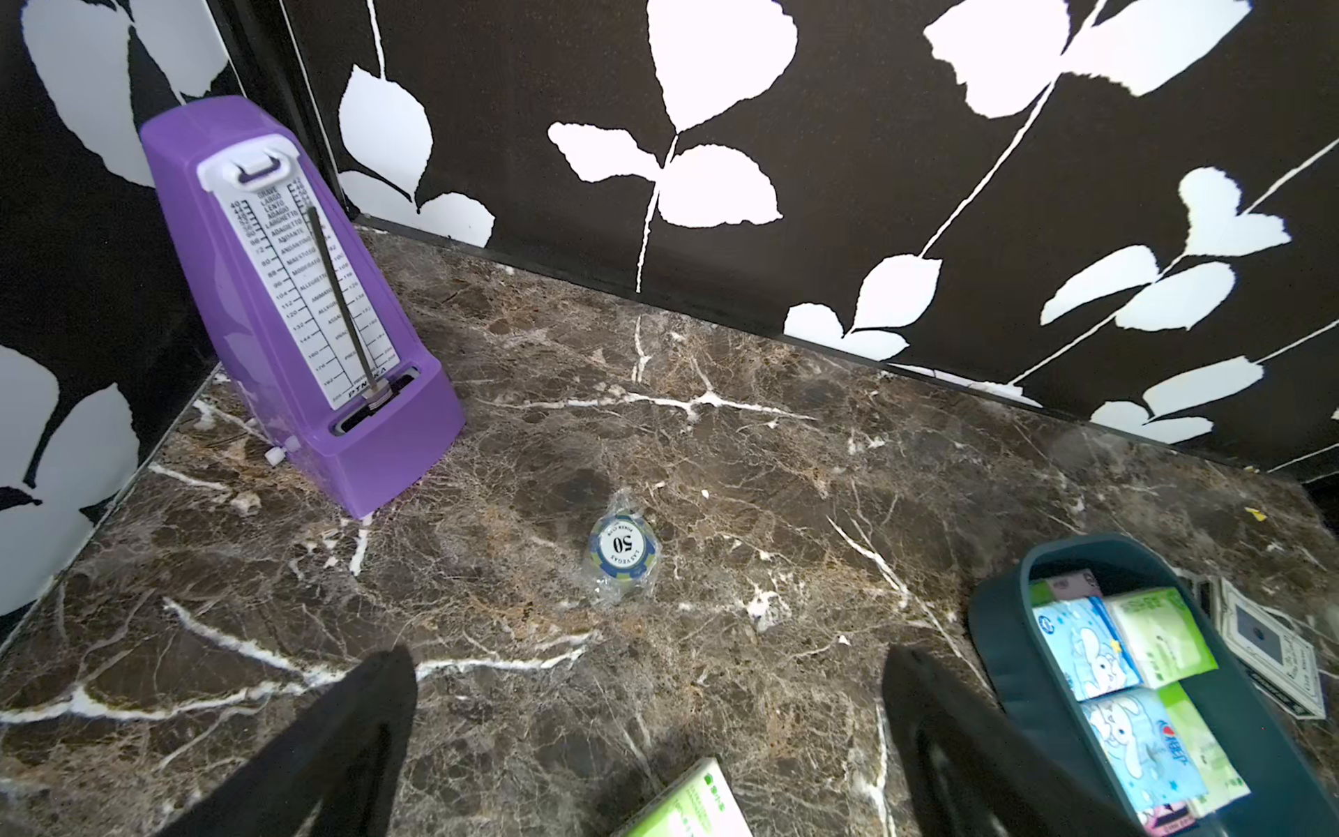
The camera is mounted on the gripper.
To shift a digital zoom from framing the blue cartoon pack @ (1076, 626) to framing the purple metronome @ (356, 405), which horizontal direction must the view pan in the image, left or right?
Left

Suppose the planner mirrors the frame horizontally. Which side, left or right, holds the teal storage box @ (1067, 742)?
Left

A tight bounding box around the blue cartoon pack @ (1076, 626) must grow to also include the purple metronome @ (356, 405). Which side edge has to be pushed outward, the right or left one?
Left

